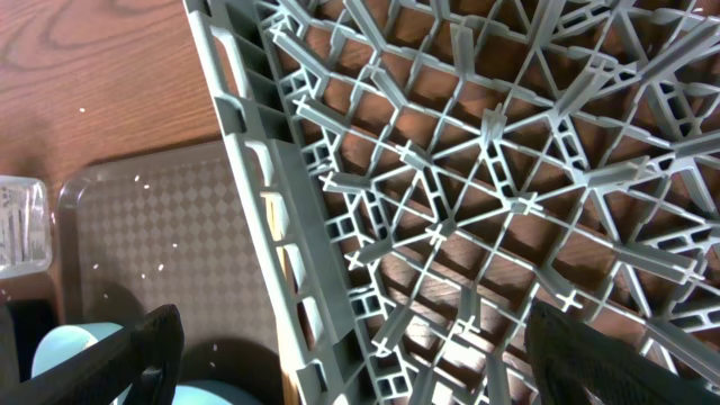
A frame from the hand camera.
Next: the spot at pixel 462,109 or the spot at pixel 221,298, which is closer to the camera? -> the spot at pixel 462,109
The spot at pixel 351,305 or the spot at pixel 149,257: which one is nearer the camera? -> the spot at pixel 351,305
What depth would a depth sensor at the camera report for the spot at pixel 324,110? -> approx. 27.5 centimeters
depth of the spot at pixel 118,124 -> approx. 41.0 centimeters
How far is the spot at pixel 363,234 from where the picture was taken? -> approx. 30.1 centimeters
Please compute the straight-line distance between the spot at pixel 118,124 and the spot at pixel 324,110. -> approx. 28.1 centimeters
